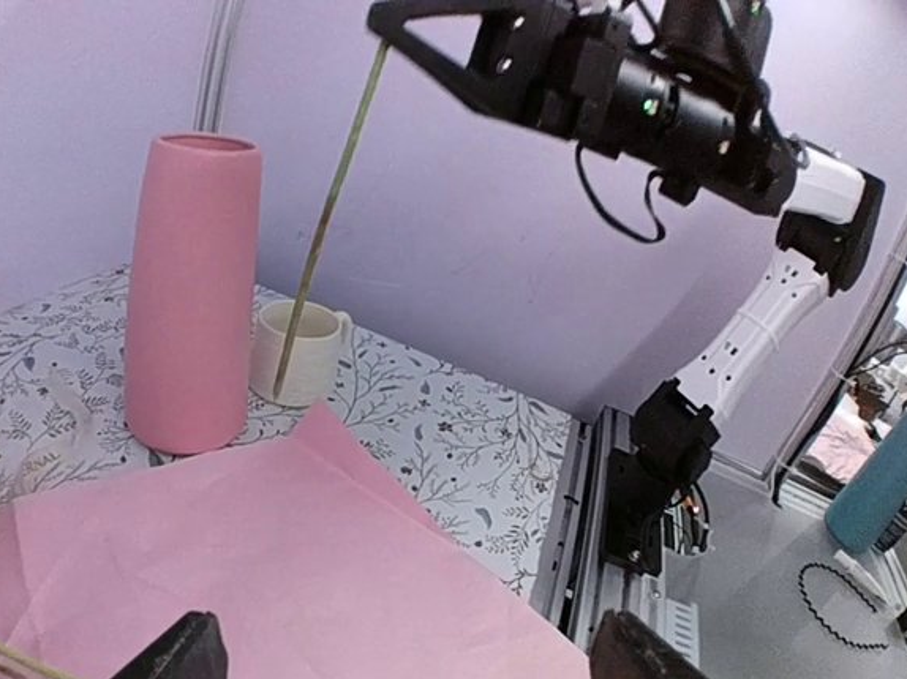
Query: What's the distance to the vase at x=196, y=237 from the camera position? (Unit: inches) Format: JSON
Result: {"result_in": 14.3}
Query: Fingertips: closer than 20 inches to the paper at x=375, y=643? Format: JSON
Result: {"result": true}
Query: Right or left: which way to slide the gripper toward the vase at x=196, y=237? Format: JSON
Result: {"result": "left"}
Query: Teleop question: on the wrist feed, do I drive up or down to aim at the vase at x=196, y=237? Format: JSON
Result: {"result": "up"}
